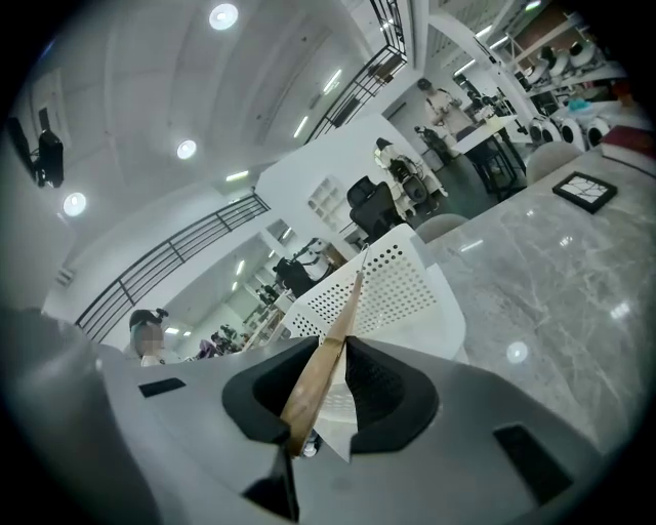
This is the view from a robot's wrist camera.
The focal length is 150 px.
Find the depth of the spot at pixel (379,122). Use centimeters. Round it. 239 cm.
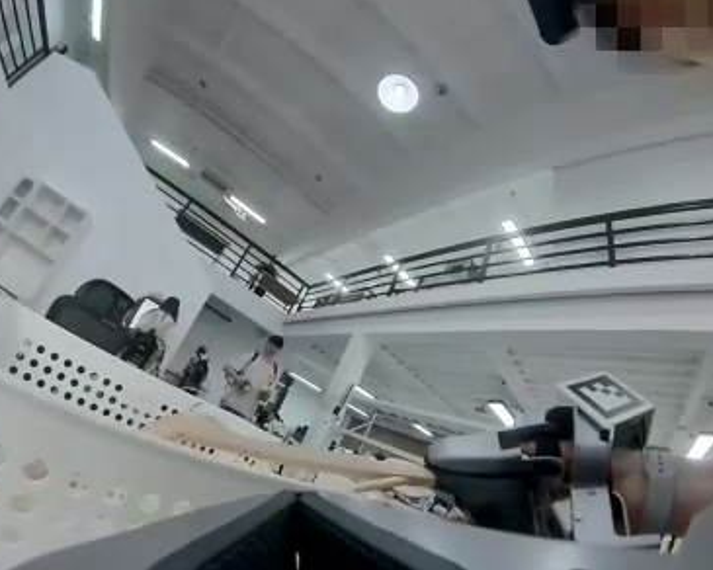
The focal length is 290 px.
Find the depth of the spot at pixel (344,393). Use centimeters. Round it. 338 cm.
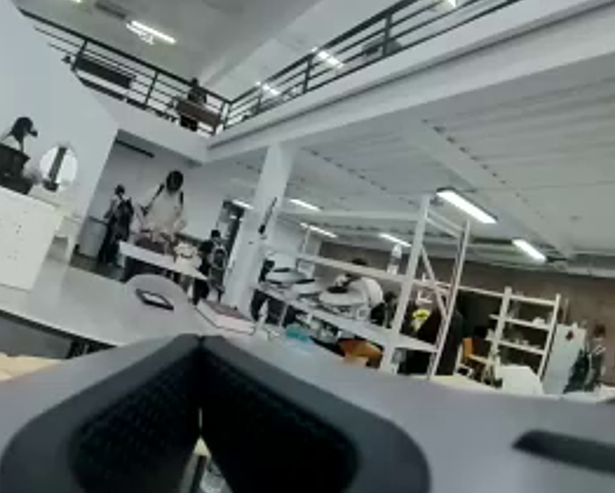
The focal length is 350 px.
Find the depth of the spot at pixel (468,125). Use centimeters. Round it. 328 cm.
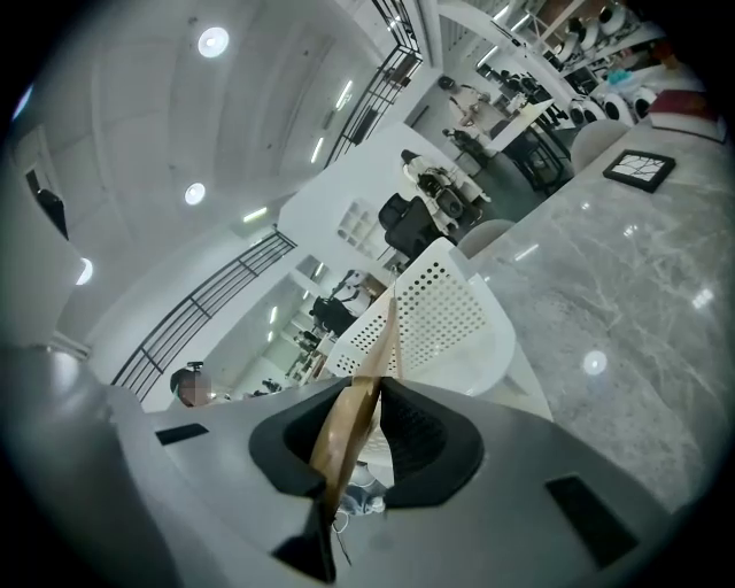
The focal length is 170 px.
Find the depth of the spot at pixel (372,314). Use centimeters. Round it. 37 cm.
